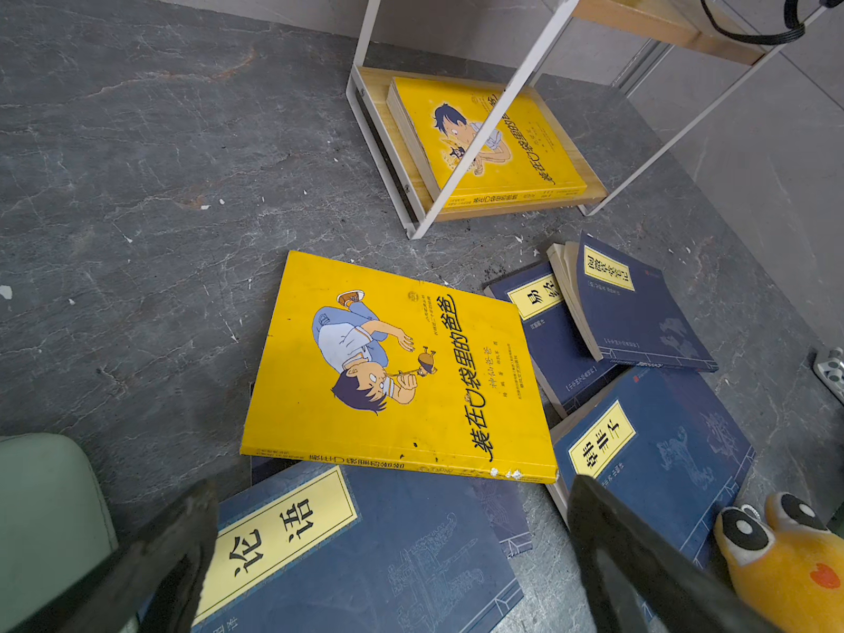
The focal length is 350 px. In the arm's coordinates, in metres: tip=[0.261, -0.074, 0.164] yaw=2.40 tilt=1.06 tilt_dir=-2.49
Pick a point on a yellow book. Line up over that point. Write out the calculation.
Yellow book: at (396, 381)
Going straight down, the gripper lands at: (321, 525)
Error right in the image ≈ 0.044 m
Error up in the image ≈ 0.082 m
Image right, in the arm's axes = (cos(yaw), sin(yaw)) = (cos(2.40), sin(2.40)) = (-0.737, 0.675)
Image up, in the arm's axes = (-sin(yaw), cos(yaw)) = (-0.675, -0.737)
Move = error right × image right + error up × image up = 0.044 × (-0.737, 0.675) + 0.082 × (-0.675, -0.737) = (-0.088, -0.031) m
Goal = tip + move = (0.261, -0.074) + (-0.088, -0.031) = (0.173, -0.105) m
Length of the move = √((-0.088)² + (-0.031)²) = 0.093 m
Lined up to begin with (within 0.02 m)? 0.093 ≥ 0.02, so no
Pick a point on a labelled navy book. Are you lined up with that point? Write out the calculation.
Labelled navy book: at (632, 324)
Going straight down, the gripper lands at: (321, 525)
Error right in the image ≈ 0.309 m
Error up in the image ≈ 0.169 m
Image right, in the arm's axes = (cos(yaw), sin(yaw)) = (cos(2.40), sin(2.40)) = (-0.737, 0.675)
Image up, in the arm's axes = (-sin(yaw), cos(yaw)) = (-0.675, -0.737)
Move = error right × image right + error up × image up = 0.309 × (-0.737, 0.675) + 0.169 × (-0.675, -0.737) = (-0.342, 0.084) m
Goal = tip + move = (0.261, -0.074) + (-0.342, 0.084) = (-0.081, 0.010) m
Length of the move = √((-0.342)² + 0.084²) = 0.352 m
Lined up (within 0.02 m)? 0.352 ≥ 0.02, so no
